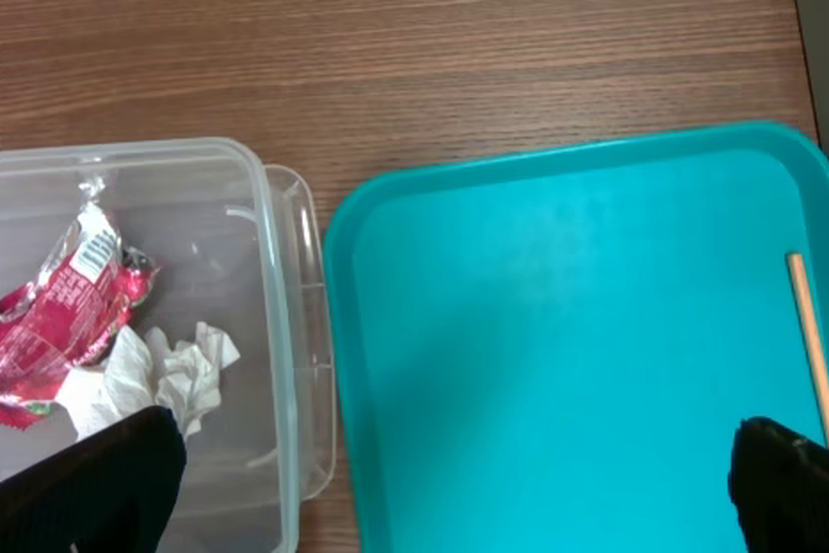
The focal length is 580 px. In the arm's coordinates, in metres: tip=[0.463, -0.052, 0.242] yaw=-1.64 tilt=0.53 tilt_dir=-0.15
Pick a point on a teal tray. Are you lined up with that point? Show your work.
Teal tray: pixel (570, 338)
Going straight down, the gripper lands at: (435, 322)
Offset right in the picture ~ 0.079 m
Offset up in the picture ~ -0.009 m
Picture right, in the arm's axes = (cos(yaw), sin(yaw)) = (cos(-1.64), sin(-1.64)) = (-0.069, -0.998)
Picture up, in the arm's axes = (-sin(yaw), cos(yaw)) = (0.998, -0.069)
Move = offset right * picture right + offset up * picture up = 0.079 * (-0.069, -0.998) + (-0.009) * (0.998, -0.069) = (-0.014, -0.078) m
New position = tip + move = (0.463, -0.052) + (-0.014, -0.078) = (0.449, -0.130) m
Distance to move = sqrt((-0.014)**2 + (-0.078)**2) = 0.079 m
Lined up (within 0.02 m)? 0.079 >= 0.02, so no
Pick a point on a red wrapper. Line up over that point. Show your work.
Red wrapper: pixel (63, 315)
Going straight down, the gripper lands at: (435, 322)
Offset right in the picture ~ -0.194 m
Offset up in the picture ~ 0.004 m
Picture right, in the arm's axes = (cos(yaw), sin(yaw)) = (cos(-1.64), sin(-1.64)) = (-0.069, -0.998)
Picture up, in the arm's axes = (-sin(yaw), cos(yaw)) = (0.998, -0.069)
Move = offset right * picture right + offset up * picture up = -0.194 * (-0.069, -0.998) + 0.004 * (0.998, -0.069) = (0.017, 0.193) m
New position = tip + move = (0.463, -0.052) + (0.017, 0.193) = (0.480, 0.141) m
Distance to move = sqrt(0.017**2 + 0.193**2) = 0.194 m
Already lined up (within 0.02 m)? 0.194 >= 0.02, so no
